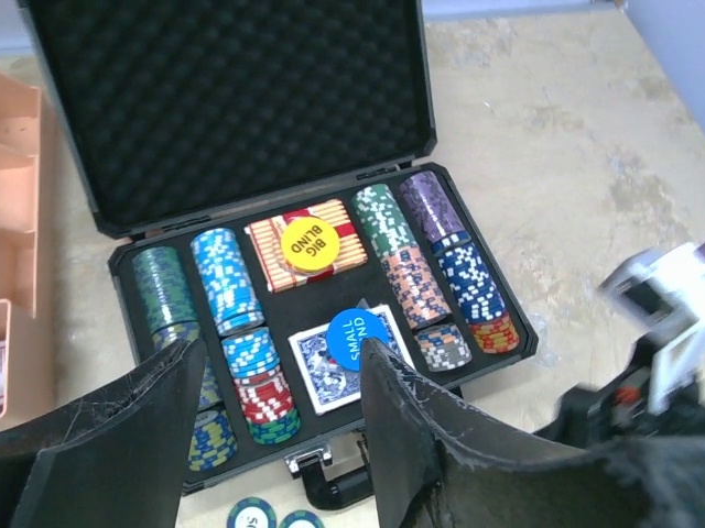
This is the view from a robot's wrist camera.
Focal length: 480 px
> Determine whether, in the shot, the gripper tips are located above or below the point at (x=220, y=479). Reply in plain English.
In the shot, the gripper tips are above the point at (x=220, y=479).
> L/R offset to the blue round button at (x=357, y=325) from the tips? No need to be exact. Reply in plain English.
5 cm to the right to line up with the blue round button at (x=357, y=325).
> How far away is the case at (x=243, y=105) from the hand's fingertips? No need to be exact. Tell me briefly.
Around 33 cm, I'd say.
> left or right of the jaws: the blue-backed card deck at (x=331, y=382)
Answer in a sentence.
It's right for the blue-backed card deck at (x=331, y=382).
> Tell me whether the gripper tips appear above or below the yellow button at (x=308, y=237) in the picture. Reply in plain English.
The gripper tips appear below the yellow button at (x=308, y=237) in the picture.
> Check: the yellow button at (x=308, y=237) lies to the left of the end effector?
no
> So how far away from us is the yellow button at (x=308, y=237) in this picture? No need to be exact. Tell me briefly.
Somewhere near 40 cm.
